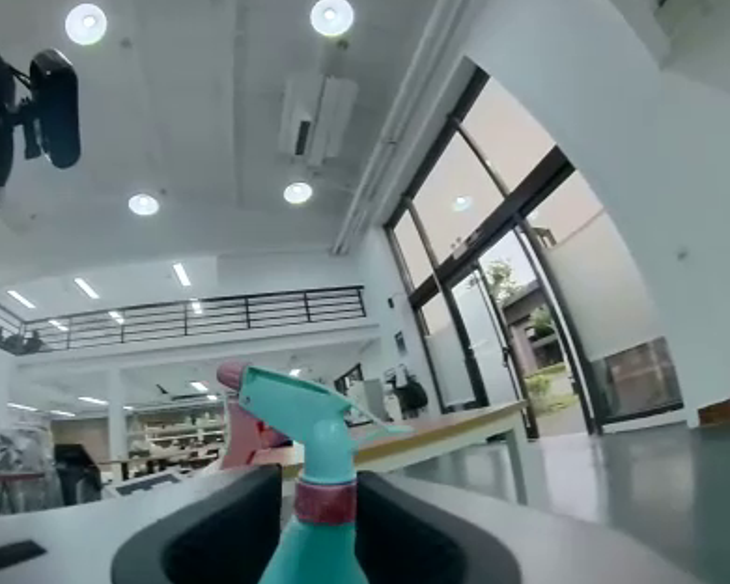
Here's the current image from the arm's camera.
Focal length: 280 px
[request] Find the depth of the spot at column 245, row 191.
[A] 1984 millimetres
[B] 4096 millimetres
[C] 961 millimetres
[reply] [B]
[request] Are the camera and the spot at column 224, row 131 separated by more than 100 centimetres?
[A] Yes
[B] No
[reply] [A]
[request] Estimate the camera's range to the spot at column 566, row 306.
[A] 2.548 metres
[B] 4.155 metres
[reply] [A]
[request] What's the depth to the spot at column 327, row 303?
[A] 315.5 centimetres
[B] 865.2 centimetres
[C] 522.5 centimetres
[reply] [C]
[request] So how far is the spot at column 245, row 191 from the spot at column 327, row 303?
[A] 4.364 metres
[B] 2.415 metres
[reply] [B]
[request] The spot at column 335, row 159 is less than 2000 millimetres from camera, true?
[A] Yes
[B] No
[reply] [B]
